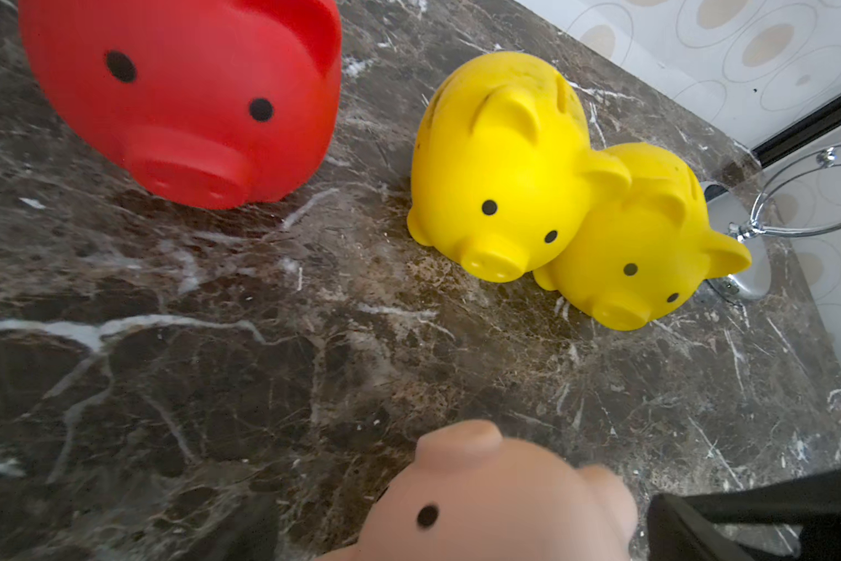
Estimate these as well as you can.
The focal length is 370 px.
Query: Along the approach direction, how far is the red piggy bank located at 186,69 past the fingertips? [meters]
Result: 0.068
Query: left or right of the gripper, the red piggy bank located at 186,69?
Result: left
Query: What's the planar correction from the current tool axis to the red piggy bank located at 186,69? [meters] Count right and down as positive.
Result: -0.083, -0.097
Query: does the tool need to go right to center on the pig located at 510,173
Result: yes
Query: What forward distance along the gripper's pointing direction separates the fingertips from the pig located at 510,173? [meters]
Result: 0.113
